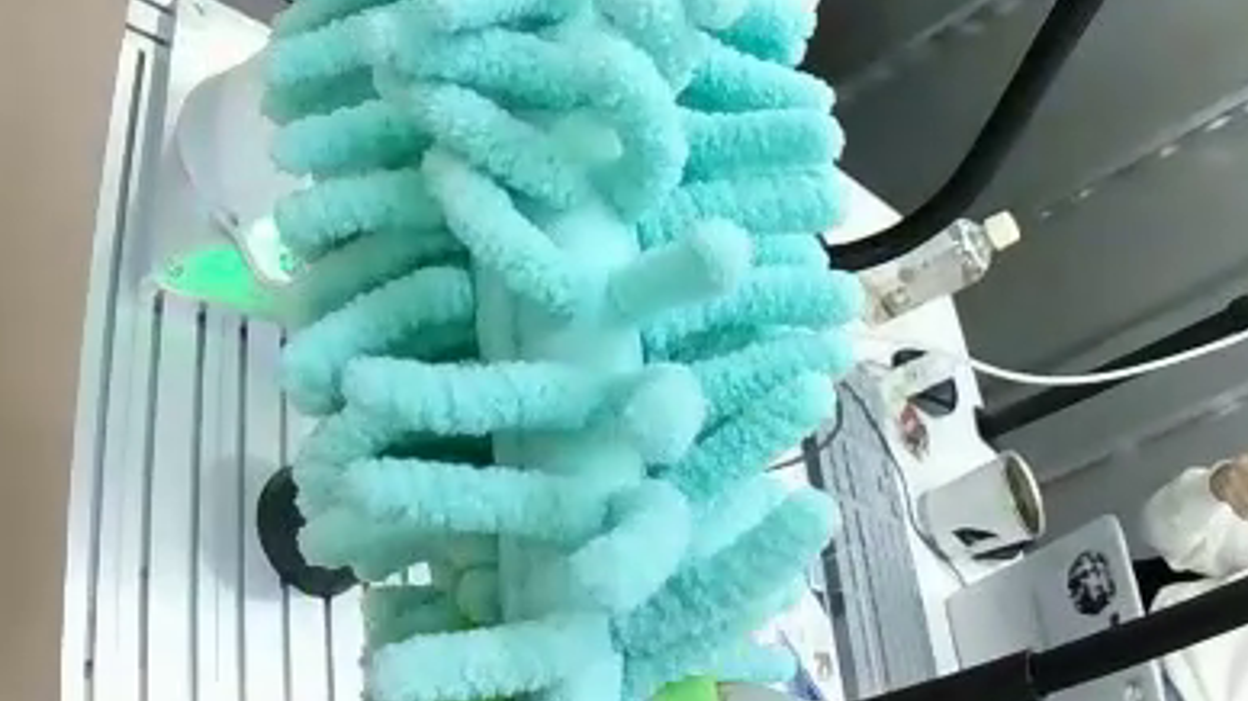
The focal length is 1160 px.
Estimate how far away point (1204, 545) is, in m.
1.397
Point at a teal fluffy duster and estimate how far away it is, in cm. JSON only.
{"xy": [570, 303], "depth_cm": 11.2}
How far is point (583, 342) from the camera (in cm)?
11.4
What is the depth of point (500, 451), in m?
0.116
